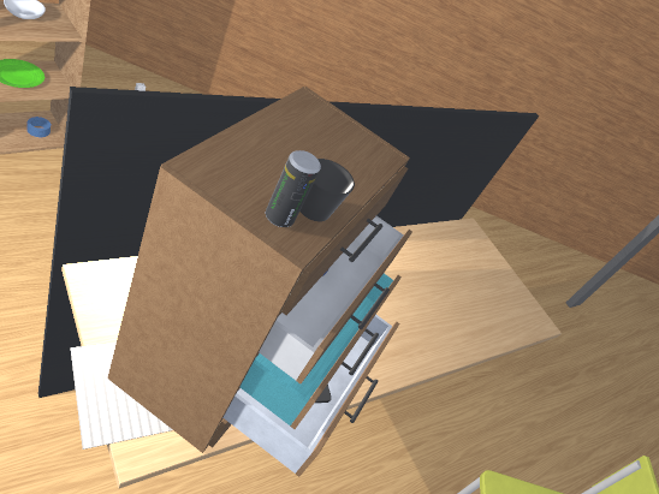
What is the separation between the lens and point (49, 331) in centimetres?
189.2

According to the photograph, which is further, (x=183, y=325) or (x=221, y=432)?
(x=221, y=432)

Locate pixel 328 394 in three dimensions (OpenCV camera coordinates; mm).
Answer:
(0, 367, 1440)

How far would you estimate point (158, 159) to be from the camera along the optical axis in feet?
4.987

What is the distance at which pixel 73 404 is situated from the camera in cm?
220.8

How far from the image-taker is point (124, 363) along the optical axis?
135.7 centimetres

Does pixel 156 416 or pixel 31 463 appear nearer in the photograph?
pixel 156 416

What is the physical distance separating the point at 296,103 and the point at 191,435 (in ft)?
2.648

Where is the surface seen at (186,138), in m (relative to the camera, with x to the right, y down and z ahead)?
(-0.370, -0.284, 1.507)

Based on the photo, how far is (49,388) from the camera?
7.089ft

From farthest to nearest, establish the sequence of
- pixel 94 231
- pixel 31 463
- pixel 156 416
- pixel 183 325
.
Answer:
pixel 31 463
pixel 94 231
pixel 156 416
pixel 183 325

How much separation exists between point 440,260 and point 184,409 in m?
1.223

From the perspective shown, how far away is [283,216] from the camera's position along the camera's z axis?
957 mm

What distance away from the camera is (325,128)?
124.0cm

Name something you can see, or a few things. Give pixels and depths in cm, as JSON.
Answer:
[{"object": "cup", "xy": [322, 200], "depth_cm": 97.5}, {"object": "can", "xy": [292, 188], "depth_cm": 91.3}]

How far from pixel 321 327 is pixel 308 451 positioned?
0.260 meters

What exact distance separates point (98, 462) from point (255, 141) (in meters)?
1.542

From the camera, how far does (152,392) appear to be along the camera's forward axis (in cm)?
136.4
